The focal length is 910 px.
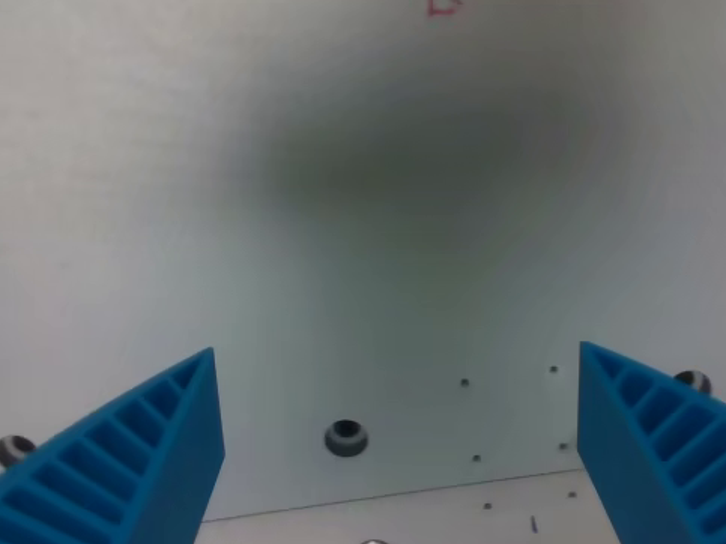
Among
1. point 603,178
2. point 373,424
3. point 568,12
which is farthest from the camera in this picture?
point 373,424

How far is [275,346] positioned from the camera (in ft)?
1.185

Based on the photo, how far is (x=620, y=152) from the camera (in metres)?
0.331

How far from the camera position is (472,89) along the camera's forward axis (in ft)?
1.063

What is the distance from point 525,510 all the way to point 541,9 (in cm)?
20.4

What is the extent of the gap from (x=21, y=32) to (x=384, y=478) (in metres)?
0.219

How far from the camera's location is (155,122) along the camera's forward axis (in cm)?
33.0

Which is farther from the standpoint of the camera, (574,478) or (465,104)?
(574,478)

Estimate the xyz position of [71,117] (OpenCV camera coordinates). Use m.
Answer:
(-0.103, -0.054, 0.330)

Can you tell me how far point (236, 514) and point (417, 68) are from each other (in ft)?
0.662

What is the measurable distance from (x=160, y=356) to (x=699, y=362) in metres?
0.215

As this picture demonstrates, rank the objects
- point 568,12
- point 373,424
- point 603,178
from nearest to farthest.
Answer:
point 568,12 → point 603,178 → point 373,424

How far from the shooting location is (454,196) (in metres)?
0.338

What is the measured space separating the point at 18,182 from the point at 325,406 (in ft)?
0.471

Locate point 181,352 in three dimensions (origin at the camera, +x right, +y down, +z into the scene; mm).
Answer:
(-72, 32, 363)

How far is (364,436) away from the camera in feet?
1.232

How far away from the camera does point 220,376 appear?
1.201 feet

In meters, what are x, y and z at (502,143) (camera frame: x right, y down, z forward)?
(0.050, -0.046, 0.331)

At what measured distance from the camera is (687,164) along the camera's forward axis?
332mm

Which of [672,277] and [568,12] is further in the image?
[672,277]

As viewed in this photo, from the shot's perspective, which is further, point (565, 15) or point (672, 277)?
point (672, 277)

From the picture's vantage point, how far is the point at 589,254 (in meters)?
0.345

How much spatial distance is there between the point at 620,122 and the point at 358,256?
4.19 inches
